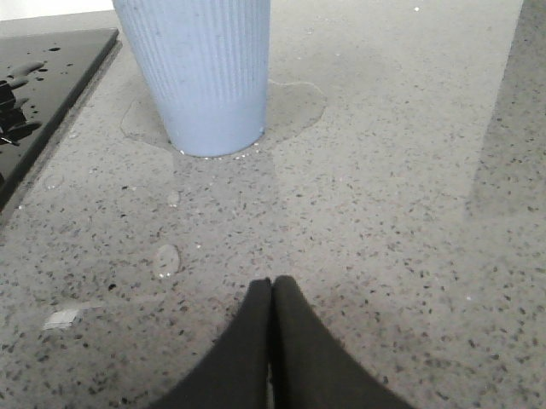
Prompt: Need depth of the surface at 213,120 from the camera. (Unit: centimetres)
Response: 21.0 centimetres.

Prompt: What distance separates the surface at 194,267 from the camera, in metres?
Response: 0.171 metres.

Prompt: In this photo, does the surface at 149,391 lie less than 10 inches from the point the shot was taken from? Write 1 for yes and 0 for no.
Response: 1

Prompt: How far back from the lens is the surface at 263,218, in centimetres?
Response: 19.1 centimetres.

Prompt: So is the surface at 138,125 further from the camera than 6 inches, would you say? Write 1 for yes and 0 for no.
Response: 1

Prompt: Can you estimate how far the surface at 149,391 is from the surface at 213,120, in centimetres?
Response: 12.6 centimetres.

